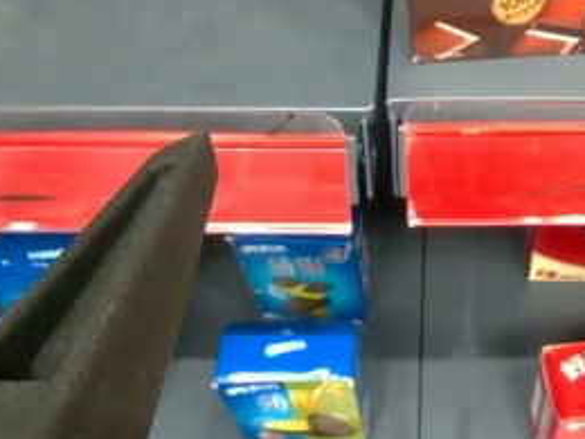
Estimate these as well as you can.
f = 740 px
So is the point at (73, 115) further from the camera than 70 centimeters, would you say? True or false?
false
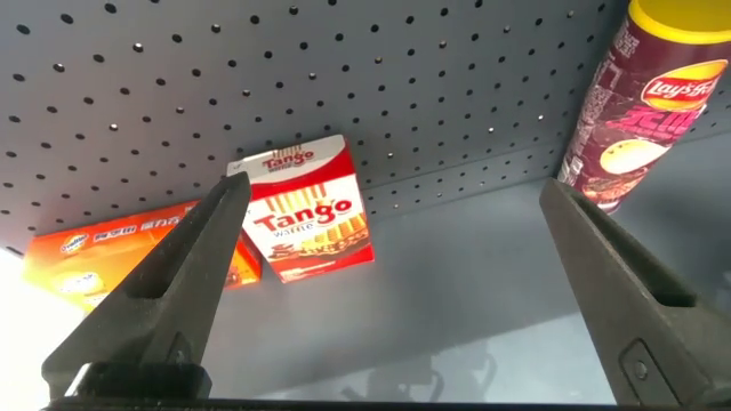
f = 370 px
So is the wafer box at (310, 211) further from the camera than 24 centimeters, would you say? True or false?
true
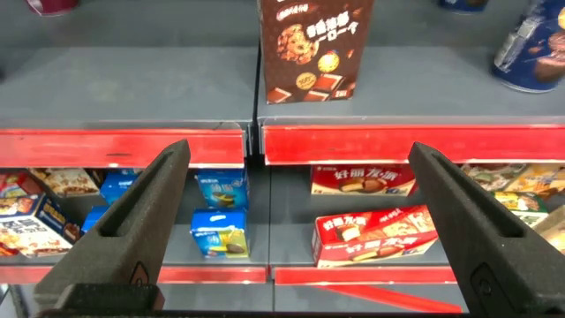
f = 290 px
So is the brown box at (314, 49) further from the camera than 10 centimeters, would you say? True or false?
true
